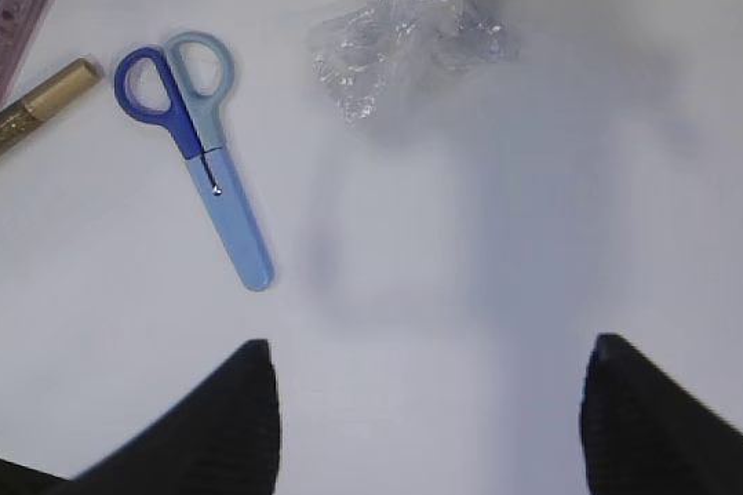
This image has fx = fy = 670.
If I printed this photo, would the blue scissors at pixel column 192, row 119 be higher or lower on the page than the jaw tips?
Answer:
higher
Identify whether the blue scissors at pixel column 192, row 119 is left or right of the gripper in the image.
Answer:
left
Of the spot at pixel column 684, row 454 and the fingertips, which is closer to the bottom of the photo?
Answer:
the spot at pixel column 684, row 454
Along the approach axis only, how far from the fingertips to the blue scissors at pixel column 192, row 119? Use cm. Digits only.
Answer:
20.8
